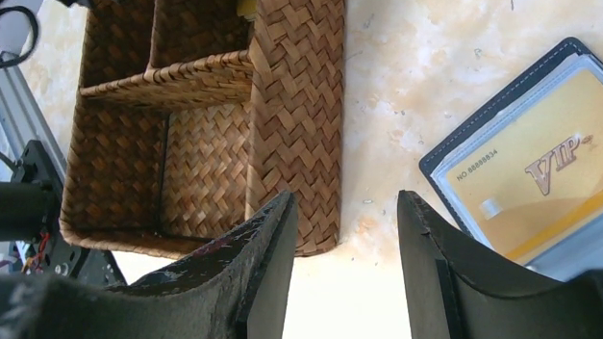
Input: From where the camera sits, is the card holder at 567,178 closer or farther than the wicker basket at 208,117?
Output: closer
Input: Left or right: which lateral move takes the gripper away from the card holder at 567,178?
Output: left
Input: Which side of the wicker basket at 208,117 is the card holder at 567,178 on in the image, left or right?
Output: right
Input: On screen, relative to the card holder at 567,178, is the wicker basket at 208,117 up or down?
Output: up
